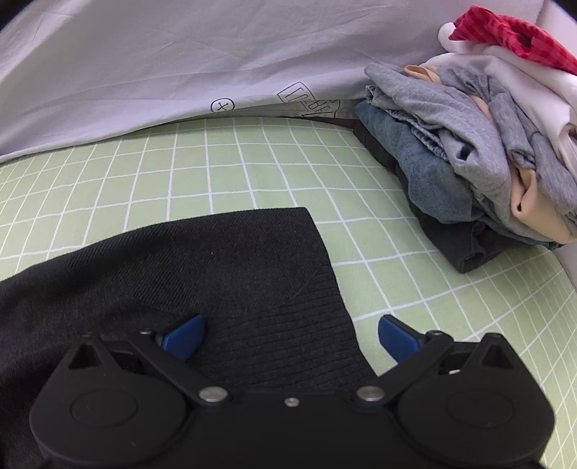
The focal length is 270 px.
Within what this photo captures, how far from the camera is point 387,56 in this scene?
0.297m

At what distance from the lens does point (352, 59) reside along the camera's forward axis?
0.970 ft

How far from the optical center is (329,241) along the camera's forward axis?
0.223 meters

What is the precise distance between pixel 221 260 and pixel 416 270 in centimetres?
16.5

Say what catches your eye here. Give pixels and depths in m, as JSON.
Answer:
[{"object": "pale grey printed cloth", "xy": [180, 61], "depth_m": 0.255}]

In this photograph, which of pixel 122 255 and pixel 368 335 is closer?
pixel 122 255

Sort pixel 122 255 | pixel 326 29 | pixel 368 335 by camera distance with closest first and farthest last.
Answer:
pixel 122 255, pixel 368 335, pixel 326 29

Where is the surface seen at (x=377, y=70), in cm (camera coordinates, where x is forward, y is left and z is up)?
(24.6, -9.4, 20.5)

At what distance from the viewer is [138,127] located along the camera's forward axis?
27.3 cm

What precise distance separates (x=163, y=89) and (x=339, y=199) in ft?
0.873

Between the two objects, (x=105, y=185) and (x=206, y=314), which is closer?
(x=206, y=314)

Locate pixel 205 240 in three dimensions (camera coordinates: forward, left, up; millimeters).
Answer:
(157, 54, 7)

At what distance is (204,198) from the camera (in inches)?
8.98

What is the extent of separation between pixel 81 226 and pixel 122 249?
0.108 metres

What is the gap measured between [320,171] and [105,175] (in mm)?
238

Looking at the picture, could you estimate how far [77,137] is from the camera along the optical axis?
0.248 meters

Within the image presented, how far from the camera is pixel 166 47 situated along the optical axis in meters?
0.237

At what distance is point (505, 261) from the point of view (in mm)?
265
